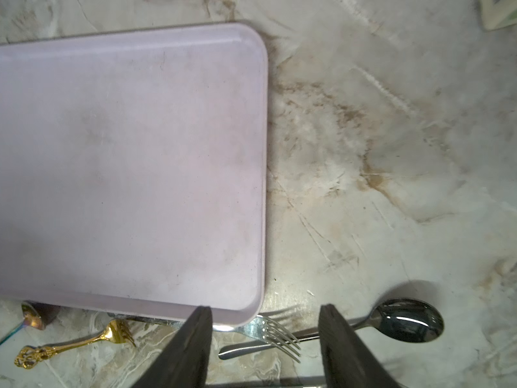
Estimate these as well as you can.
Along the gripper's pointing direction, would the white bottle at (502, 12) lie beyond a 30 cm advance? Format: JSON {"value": false}
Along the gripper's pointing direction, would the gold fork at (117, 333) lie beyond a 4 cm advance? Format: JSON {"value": true}
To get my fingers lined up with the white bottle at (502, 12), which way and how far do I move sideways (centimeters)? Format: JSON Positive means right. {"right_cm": 17.4}
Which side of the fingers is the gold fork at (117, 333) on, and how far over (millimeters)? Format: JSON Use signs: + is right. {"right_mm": -172}
